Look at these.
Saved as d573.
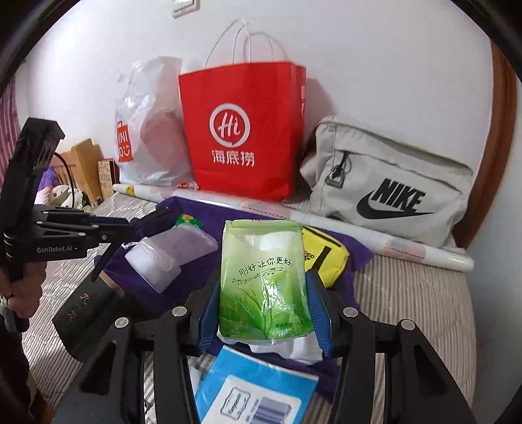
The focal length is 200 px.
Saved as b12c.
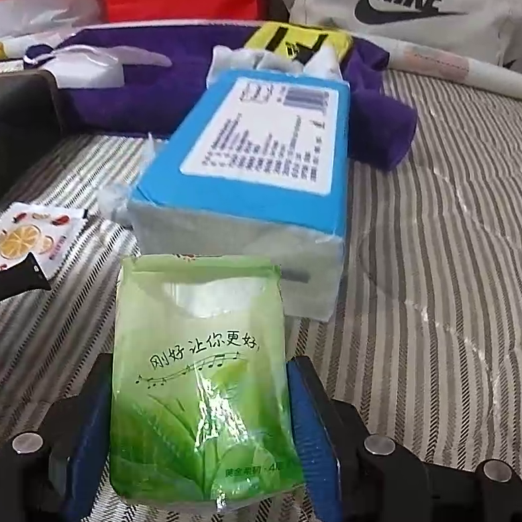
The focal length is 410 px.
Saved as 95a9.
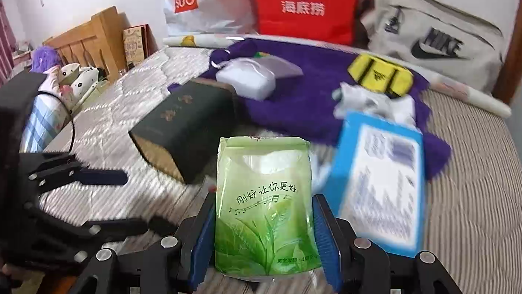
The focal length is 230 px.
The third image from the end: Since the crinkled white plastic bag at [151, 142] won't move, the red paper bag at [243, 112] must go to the left in the image to meet it.
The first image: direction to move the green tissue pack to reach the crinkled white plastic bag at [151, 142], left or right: left
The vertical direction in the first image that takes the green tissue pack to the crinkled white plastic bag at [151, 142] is up.
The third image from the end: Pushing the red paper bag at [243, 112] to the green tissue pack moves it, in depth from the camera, closer
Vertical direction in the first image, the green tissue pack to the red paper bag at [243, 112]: up.
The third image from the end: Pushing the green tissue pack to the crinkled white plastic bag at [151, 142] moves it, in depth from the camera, farther
